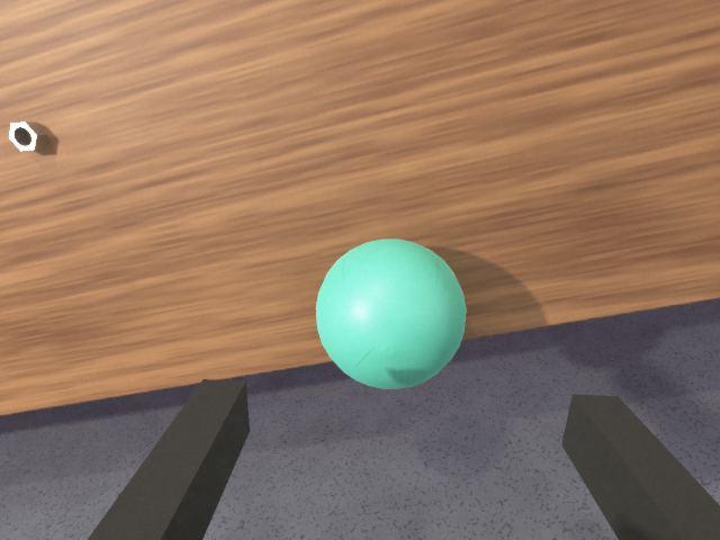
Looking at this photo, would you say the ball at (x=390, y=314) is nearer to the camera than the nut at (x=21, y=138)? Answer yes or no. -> Yes
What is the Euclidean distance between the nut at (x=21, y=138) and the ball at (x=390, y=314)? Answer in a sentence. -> A straight line from the nut at (x=21, y=138) to the ball at (x=390, y=314) would be 201 mm long.
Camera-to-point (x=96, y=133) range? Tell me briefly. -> Looking through the camera, point (x=96, y=133) is about 200 mm away.
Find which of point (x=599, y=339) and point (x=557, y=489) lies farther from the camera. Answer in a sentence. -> Between point (x=599, y=339) and point (x=557, y=489), the object deeper in the scene is point (x=599, y=339).
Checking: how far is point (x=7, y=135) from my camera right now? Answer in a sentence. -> The estimated depth of point (x=7, y=135) from the camera is 203 mm.
